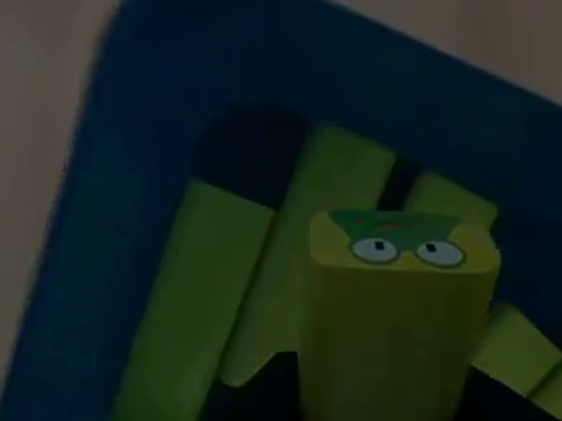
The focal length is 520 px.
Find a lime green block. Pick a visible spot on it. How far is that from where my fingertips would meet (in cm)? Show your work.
Where the fingertips would meet: pixel (361, 377), depth ≈ 11.0 cm
Lime green block: pixel (219, 230), depth ≈ 14.8 cm
Ahead = object depth − fingertip depth = 14.8 − 11.0 = 3.8 cm
Right of the fingertips ≈ -3.7 cm
Down from the fingertips ≈ -3.5 cm
Distance = √(ahead² + right² + down²) = √(3.8² + (-3.7)² + (-3.5)²) = 6.4 cm
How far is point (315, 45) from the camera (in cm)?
15.0
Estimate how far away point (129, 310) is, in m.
0.158
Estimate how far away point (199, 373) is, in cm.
15.5
